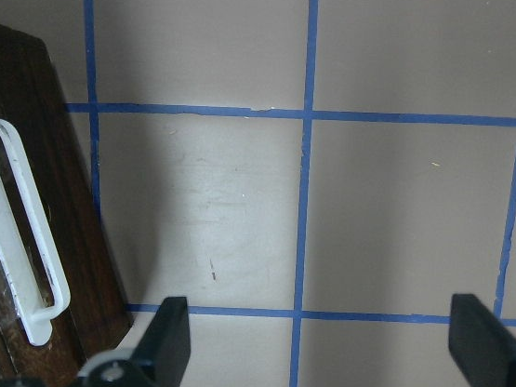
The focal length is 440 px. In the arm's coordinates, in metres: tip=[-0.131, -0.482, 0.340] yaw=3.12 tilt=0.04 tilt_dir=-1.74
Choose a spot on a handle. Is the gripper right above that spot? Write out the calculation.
Handle: pixel (34, 315)
Spot straight below the gripper: (302, 185)
Offset right in the picture ≈ -0.212 m
Offset up in the picture ≈ -0.078 m
Picture right, in the arm's axes = (cos(yaw), sin(yaw)) = (cos(3.12), sin(3.12)) = (-1.000, 0.022)
Picture up, in the arm's axes = (-sin(yaw), cos(yaw)) = (-0.022, -1.000)
Move = offset right × picture right + offset up × picture up = -0.212 × (-1.000, 0.022) + (-0.078) × (-0.022, -1.000) = (0.214, 0.073) m
New position = tip + move = (-0.131, -0.482) + (0.214, 0.073) = (0.083, -0.409) m
Distance to move = √(0.214² + 0.073²) = 0.226 m
Lined up (within 0.02 m)? 0.226 ≥ 0.02, so no
